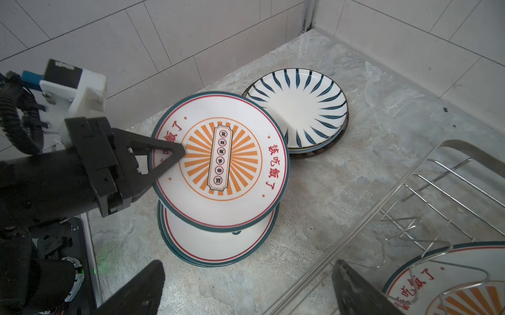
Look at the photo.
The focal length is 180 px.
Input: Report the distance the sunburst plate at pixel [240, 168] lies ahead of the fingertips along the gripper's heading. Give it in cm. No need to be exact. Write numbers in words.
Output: Seventeen centimetres.
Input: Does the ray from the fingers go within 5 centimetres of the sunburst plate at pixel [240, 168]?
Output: Yes.
